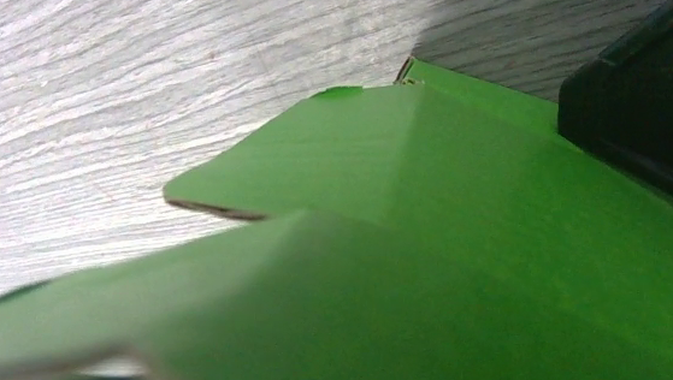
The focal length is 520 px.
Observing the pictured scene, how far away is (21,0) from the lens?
0.500ft

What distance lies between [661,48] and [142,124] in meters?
0.14

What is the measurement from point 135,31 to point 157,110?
0.97 inches

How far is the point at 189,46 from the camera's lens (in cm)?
14.6

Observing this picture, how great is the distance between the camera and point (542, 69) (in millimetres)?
122

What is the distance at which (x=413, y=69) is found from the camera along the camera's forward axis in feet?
0.41

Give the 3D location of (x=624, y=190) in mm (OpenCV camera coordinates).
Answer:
(47, 0, 84)

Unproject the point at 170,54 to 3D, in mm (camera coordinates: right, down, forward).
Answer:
(-46, -37, 149)

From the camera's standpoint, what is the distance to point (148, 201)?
192mm

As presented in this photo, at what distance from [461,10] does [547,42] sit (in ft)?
0.07

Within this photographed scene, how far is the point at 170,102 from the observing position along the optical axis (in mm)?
160

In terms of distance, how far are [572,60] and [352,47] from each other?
52 millimetres

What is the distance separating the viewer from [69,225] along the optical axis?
0.22m

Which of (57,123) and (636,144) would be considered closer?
(636,144)

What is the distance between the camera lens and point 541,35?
0.12 m

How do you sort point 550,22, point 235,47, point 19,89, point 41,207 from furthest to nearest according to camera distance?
point 41,207
point 19,89
point 235,47
point 550,22

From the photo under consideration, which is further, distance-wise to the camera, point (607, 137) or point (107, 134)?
point (107, 134)
